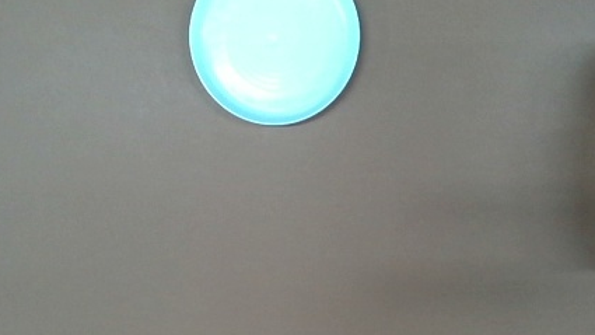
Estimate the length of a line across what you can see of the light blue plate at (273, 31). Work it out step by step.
Physical size ≈ 18.5 cm
Opposite edges: (189, 35), (359, 35)
Size in pixels = 359 − 189 = 170 px
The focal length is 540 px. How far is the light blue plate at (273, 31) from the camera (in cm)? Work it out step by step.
Depth = focal length × physical size / size in pixels = 540 × 18.5 / 170 = 58.8 cm
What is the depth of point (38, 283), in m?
0.670
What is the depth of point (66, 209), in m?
0.651
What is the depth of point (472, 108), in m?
0.606
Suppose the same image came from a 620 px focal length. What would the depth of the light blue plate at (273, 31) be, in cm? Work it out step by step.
Depth = focal length × physical size / size in pixels = 620 × 18.5 / 170 = 67.5 cm
